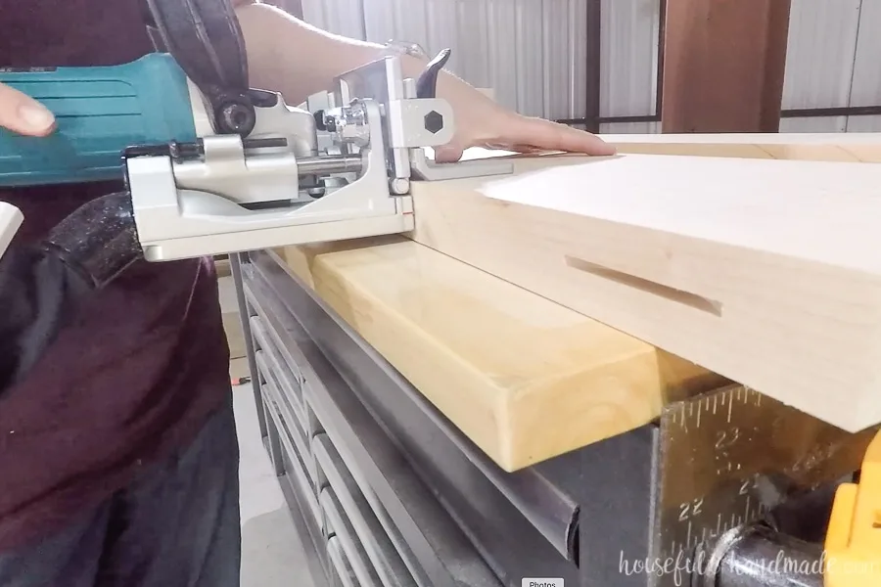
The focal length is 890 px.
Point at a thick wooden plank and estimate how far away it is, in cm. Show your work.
Pixel: (493, 348)
Edges: (285, 254), (655, 416)
Apparent span = √((655 - 285)² + (416 - 254)²) = 404 px
Physical span ≈ 26.0 cm
Depth = focal length · physical span / apparent span = 890 · 26.0 / 404 = 57.3 cm
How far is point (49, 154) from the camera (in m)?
0.715
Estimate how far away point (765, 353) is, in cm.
49.8
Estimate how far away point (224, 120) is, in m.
0.739
